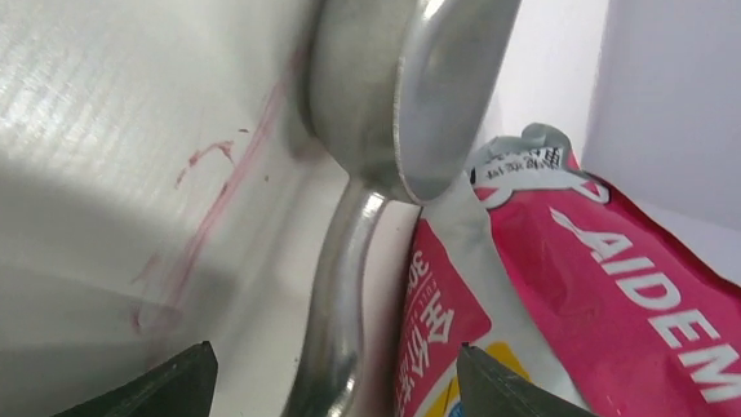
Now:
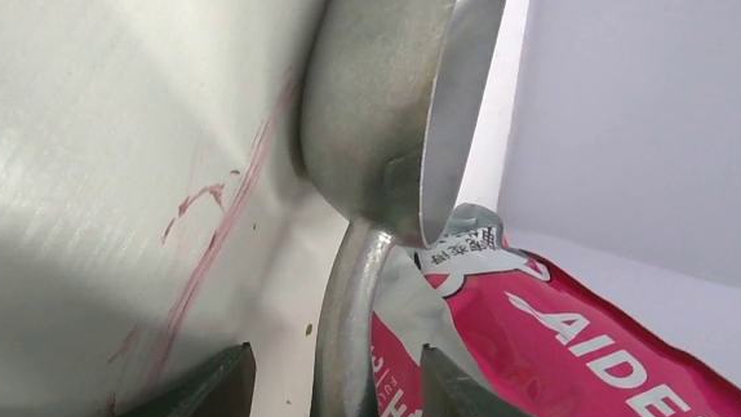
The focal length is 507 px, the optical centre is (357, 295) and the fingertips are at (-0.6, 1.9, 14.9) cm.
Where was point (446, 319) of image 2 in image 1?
[486, 230]
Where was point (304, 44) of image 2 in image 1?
[311, 14]
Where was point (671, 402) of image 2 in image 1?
[699, 327]
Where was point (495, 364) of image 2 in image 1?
[525, 276]
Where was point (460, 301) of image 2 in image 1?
[502, 214]
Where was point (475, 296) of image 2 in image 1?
[518, 210]
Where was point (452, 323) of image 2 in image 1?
[490, 234]
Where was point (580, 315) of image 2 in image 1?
[624, 236]
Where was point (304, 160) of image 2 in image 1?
[312, 122]
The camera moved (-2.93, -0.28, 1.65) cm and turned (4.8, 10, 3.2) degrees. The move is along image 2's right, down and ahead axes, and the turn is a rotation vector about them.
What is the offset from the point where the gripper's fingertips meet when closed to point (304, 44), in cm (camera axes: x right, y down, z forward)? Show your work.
Same point in image 1: (311, 14)
Lens distortion: small
Without the rotation = (311, 14) rotated by (-4.8, -10, -3.2) degrees = (209, 64)
Parallax in x = 209 − 304 = -95 px
Pixels from centre = 209 − 357 = -148 px
Depth = (focal length × move right − pixels from centre × move ahead) ÷ parallax = (507 × (-2.93) − (-148) × 1.65) ÷ (-95) = (-1485.51 − (-244.2)) ÷ (-95) = -1241.31 ÷ (-95) = 13.1 cm
Right of the camera = (x − centre x) × depth ÷ focal length = (304 − 357) × 13.1 ÷ 507 = -1.4 cm
Down from the camera = (y − centre y) × depth ÷ focal length = (44 − 295) × 13.1 ÷ 507 = -6.5 cm
Offset = (right, down, depth) − fingertips = (-1.4, -6.5, 13.1) − (-0.6, 1.9, 14.9) = (-0.8, -8.4, -1.8) cm
Would closing now pinch that exact spot? no
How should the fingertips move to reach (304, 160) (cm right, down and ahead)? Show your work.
Same point in image 1: (312, 122)
Lens distortion: small
Without the rotation = (312, 122) rotated by (-4.8, -10, -3.2) degrees = (214, 169)
Parallax in x = 214 − 304 = -90 px
Pixels from centre = 214 − 357 = -143 px
Depth = (focal length × move right − pixels from centre × move ahead) ÷ parallax = (507 × (-2.93) − (-143) × 1.65) ÷ (-90) = (-1485.51 − (-235.95)) ÷ (-90) = -1249.56 ÷ (-90) = 13.9 cm
Right of the camera = (x − centre x) × depth ÷ focal length = (304 − 357) × 13.9 ÷ 507 = -1.5 cm
Down from the camera = (y − centre y) × depth ÷ focal length = (160 − 295) × 13.9 ÷ 507 = -3.7 cm
Offset = (right, down, depth) − fingertips = (-1.5, -3.7, 13.9) − (-0.6, 1.9, 14.9) = (-0.9, -5.6, -1.0) cm
Would closing now pinch that exact spot? no
